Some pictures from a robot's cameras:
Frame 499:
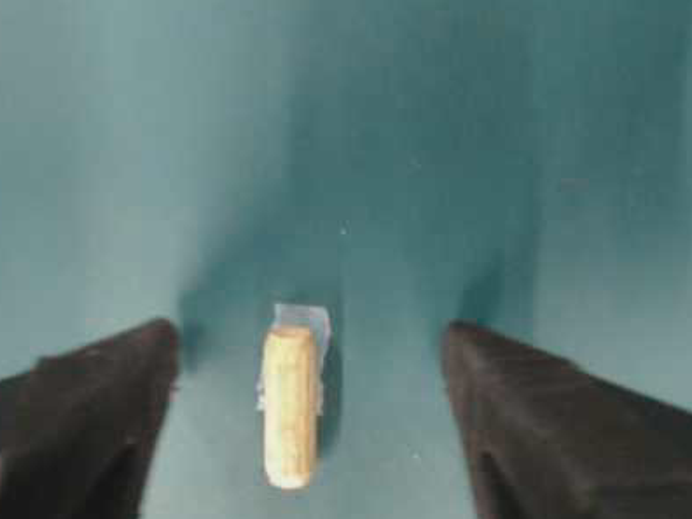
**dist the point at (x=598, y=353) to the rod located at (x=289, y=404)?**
~1.9 in

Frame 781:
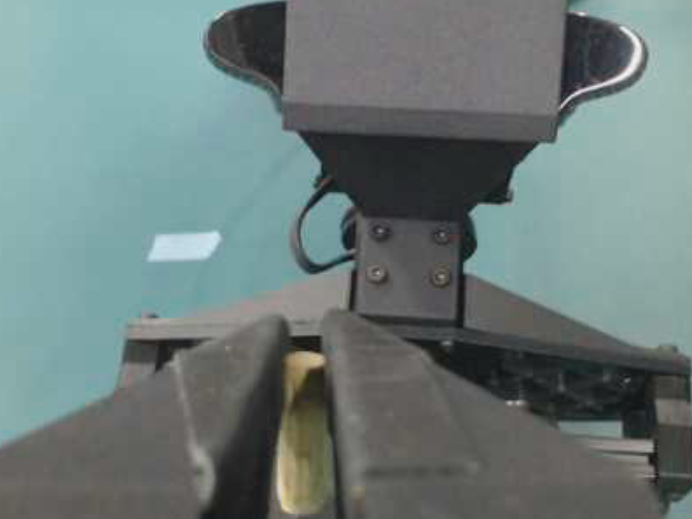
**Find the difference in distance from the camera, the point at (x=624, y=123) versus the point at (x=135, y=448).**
~17.3 in

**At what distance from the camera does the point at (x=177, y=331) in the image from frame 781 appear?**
~11.5 in

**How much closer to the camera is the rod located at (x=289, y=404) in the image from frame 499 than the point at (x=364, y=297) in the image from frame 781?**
4.2 in

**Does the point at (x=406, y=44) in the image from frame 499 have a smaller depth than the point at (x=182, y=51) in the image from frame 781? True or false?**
True

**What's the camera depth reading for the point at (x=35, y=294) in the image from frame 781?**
~17.0 in

